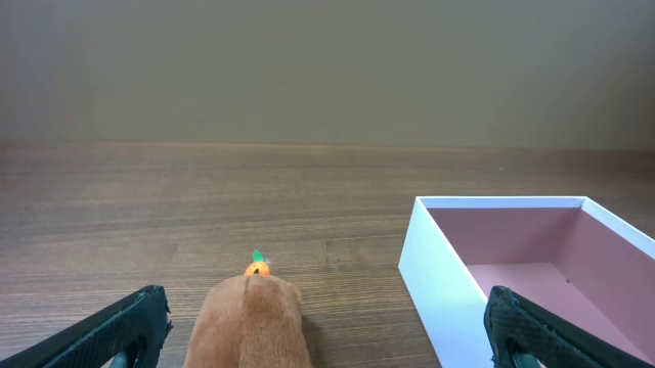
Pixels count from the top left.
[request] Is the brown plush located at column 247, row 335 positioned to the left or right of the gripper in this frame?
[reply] Left
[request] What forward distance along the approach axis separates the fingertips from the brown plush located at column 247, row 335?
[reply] About 5.5 cm
